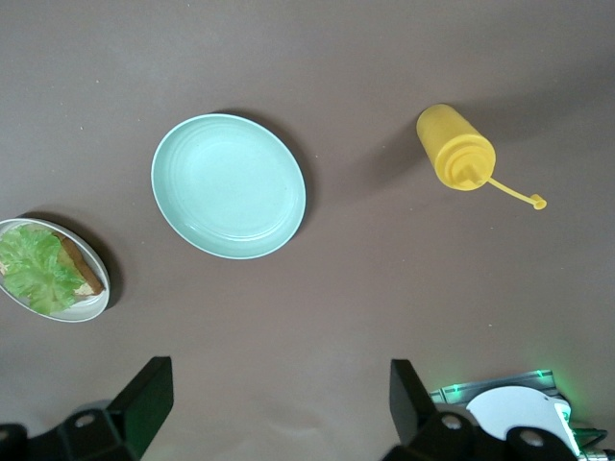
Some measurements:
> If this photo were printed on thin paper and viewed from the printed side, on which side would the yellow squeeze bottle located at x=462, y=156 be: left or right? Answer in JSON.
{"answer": "right"}
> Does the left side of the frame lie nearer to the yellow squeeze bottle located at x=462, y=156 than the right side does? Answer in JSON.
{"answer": "no"}
